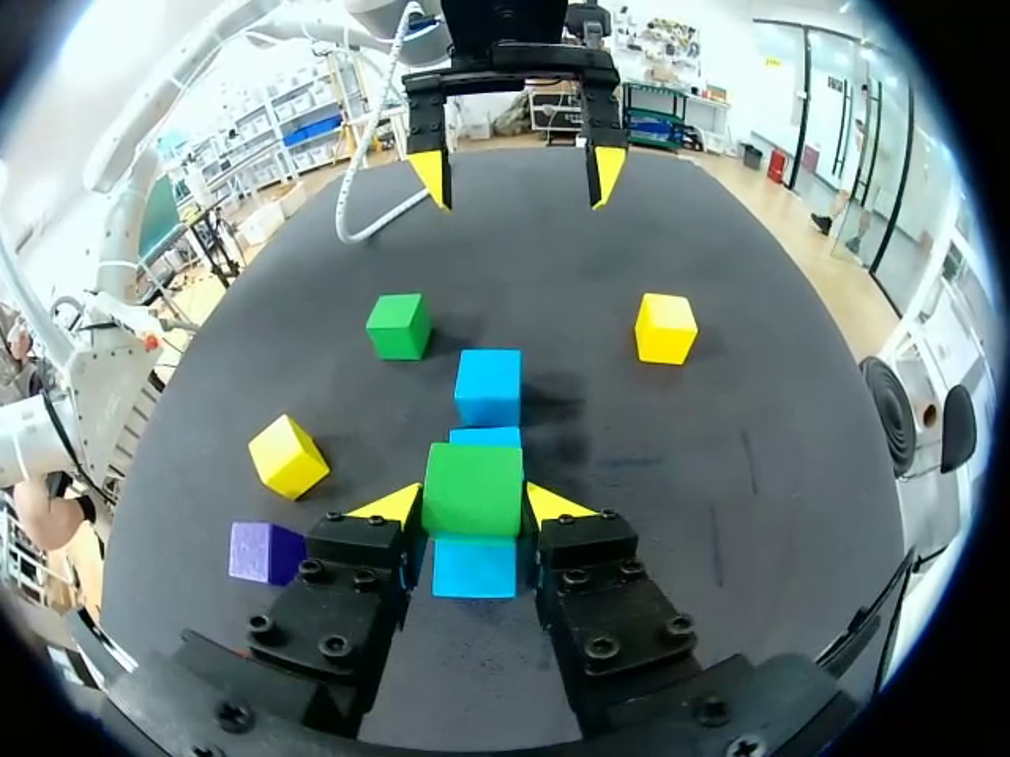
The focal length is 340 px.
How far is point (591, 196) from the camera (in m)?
0.17
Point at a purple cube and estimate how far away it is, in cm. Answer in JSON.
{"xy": [269, 552], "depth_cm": 10.9}
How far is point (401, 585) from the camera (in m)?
0.07
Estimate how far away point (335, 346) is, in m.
0.23
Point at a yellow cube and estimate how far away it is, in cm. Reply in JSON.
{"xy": [665, 327], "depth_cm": 16.7}
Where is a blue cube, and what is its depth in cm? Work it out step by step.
Location: (490, 377)
Edge pixels: (455, 388), (519, 388)
Span in pixels = 519 - 455 = 64 px
Physical span: about 3.0 cm
Distance from the camera = focal length * physical span / span in pixels = 340 * 3.0 / 64 = 15.9 cm
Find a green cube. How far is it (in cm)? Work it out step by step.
Location: (471, 481)
Edge pixels: (423, 488), (521, 493)
Span in pixels = sqrt((521 - 423)^2 + (493 - 488)^2) = 98 px
Physical span: about 3.0 cm
Distance from the camera = focal length * physical span / span in pixels = 340 * 3.0 / 98 = 10.4 cm
